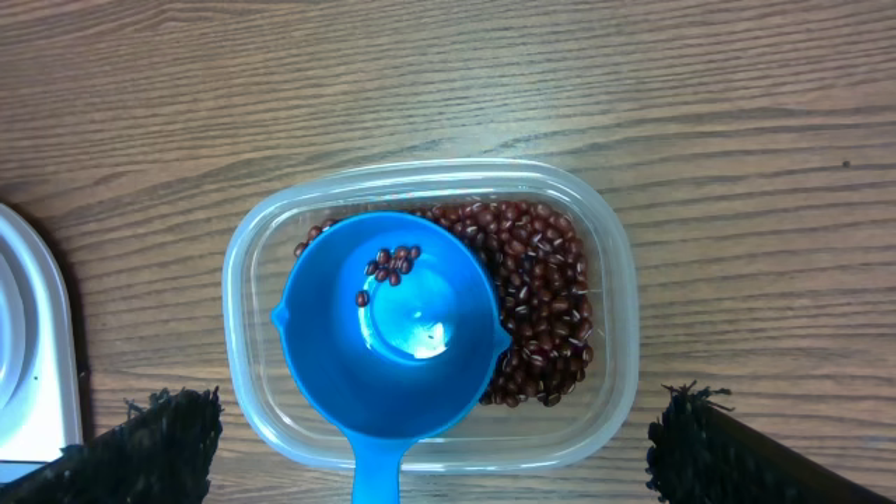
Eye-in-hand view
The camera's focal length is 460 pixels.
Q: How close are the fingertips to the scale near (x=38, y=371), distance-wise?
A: 28.4 cm from the fingertips.
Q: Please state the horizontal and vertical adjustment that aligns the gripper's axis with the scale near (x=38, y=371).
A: The in-plane displacement from the gripper axis to the scale near (x=38, y=371) amounts to 23.2 cm to the left and 9.8 cm down.
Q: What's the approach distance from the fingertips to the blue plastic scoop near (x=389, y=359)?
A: 10.6 cm from the fingertips.
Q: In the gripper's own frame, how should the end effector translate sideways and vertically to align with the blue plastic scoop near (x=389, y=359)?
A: It's 2.7 cm to the left and 6.8 cm down.
